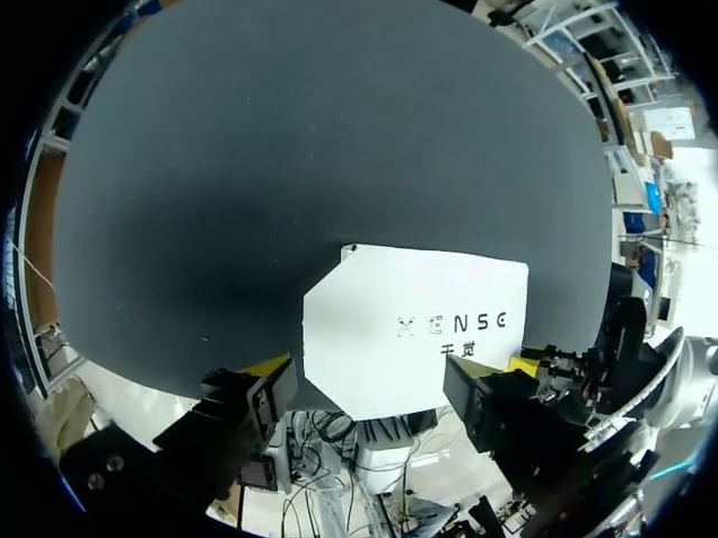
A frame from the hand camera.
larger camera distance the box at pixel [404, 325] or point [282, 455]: Point [282, 455]
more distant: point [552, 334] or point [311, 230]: Point [552, 334]
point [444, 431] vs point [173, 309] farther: Point [444, 431]
